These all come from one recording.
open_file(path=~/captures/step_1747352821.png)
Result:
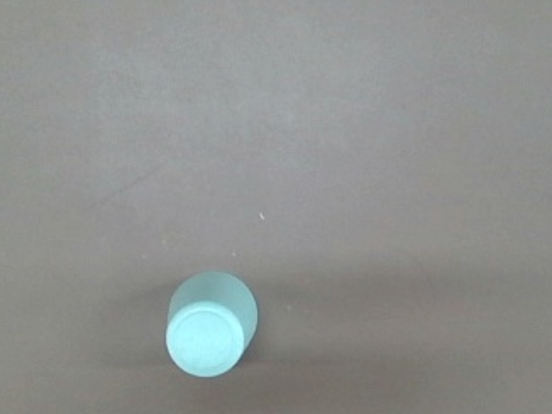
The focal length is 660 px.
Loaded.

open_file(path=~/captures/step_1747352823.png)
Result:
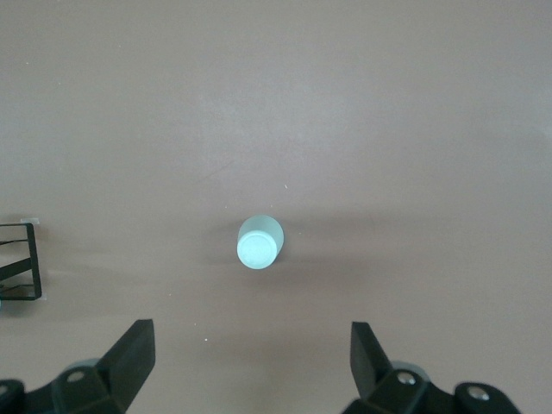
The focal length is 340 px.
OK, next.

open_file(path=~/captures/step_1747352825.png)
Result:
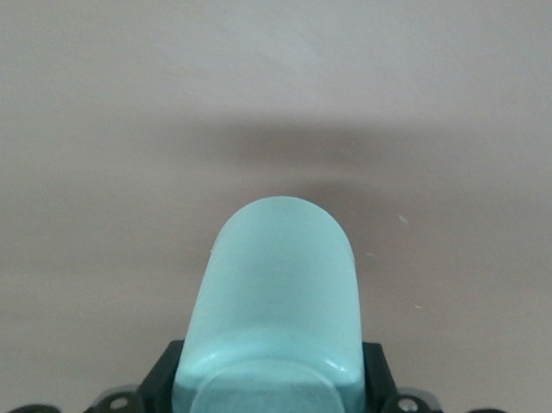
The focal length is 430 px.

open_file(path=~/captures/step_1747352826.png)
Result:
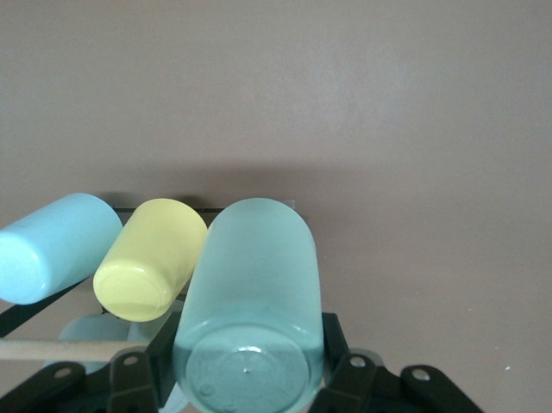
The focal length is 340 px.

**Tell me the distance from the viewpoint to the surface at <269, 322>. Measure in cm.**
roughly 12.4 cm

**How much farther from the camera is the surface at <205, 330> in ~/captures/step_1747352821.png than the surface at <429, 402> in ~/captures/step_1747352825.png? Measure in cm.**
34.9 cm

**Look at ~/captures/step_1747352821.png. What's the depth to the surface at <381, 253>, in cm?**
roughly 55.0 cm

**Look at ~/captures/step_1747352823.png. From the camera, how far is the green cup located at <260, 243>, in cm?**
roughly 46.7 cm

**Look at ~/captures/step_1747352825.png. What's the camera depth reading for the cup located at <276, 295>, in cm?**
roughly 13.5 cm

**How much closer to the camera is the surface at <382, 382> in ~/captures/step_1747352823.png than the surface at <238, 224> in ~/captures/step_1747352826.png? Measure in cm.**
7.7 cm

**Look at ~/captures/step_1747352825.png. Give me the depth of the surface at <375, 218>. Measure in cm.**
roughly 33.5 cm

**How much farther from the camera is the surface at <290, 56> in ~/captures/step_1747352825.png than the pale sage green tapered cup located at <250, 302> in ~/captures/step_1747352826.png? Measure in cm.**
17.8 cm

